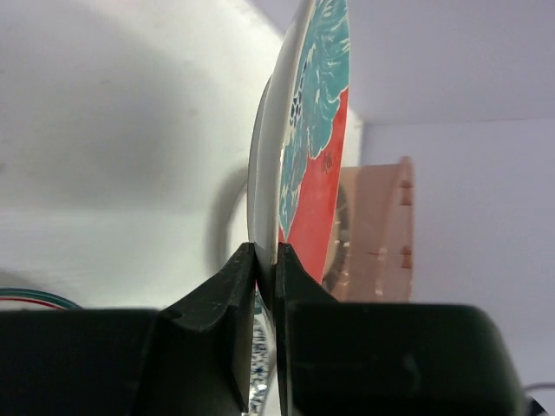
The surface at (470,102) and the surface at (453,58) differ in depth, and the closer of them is the surface at (453,58).
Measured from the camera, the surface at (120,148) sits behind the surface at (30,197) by 5.3 cm.
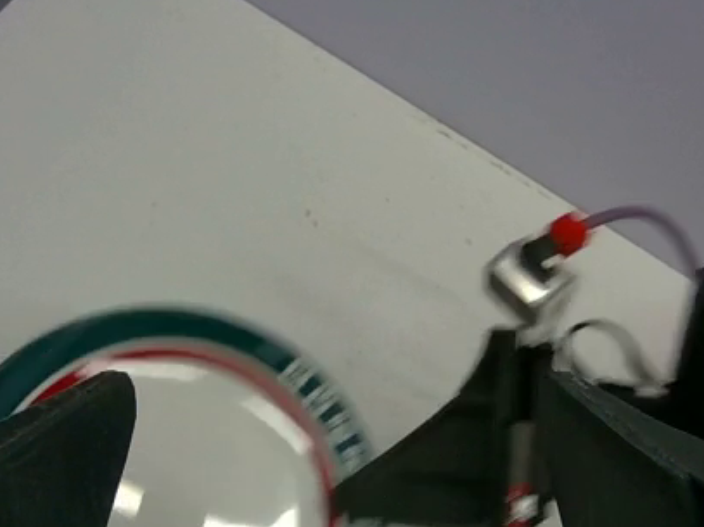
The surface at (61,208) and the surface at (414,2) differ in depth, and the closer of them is the surface at (61,208).
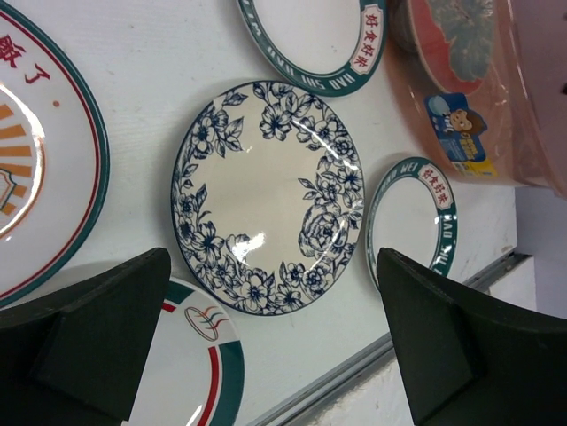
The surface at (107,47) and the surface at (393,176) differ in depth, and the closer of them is the surface at (107,47).
